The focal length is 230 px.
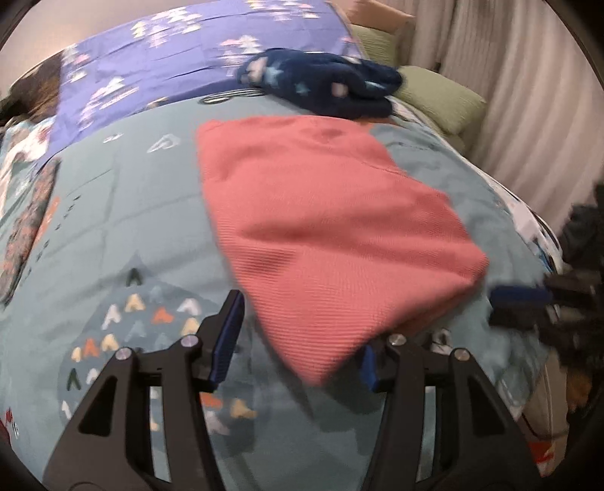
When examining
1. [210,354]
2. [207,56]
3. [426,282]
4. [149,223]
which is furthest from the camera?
[207,56]

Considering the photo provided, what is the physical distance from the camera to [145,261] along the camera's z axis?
14.4 cm

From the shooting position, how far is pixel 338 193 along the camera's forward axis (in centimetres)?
16.1

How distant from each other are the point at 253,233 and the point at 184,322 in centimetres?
6.8

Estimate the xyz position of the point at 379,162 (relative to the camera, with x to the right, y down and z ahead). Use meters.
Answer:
(0.083, -0.072, 0.201)

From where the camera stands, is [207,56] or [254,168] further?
[207,56]

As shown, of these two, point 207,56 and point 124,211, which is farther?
point 207,56

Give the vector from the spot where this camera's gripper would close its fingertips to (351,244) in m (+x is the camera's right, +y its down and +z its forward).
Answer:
(0.037, -0.032, 0.009)

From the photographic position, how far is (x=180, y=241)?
159mm

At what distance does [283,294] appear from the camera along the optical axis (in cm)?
11.0

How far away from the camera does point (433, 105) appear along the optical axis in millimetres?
768

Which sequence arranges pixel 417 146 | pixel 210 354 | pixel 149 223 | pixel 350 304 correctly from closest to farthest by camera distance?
pixel 210 354 < pixel 350 304 < pixel 149 223 < pixel 417 146

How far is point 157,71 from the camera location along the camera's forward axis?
1.928 ft

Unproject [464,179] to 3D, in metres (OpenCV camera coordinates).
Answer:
(0.250, -0.086, 0.261)

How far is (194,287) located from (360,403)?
120 millimetres

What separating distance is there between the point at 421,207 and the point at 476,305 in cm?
9.3

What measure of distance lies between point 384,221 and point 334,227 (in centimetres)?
3.9

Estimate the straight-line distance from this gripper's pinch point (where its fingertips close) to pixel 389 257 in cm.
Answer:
6.7

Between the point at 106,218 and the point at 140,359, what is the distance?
0.578 feet

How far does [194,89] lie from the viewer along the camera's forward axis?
54.7 cm

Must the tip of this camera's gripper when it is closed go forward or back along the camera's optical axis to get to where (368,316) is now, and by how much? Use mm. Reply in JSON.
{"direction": "back", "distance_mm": 41}

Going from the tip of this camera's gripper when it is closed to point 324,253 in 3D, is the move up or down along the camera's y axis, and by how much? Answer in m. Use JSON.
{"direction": "up", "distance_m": 0.026}

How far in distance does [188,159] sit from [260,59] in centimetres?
32.9

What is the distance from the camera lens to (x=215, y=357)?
6.7 cm

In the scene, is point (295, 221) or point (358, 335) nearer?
point (358, 335)

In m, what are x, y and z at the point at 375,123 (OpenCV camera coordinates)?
(0.130, -0.179, 0.312)

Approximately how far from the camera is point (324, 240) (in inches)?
5.41
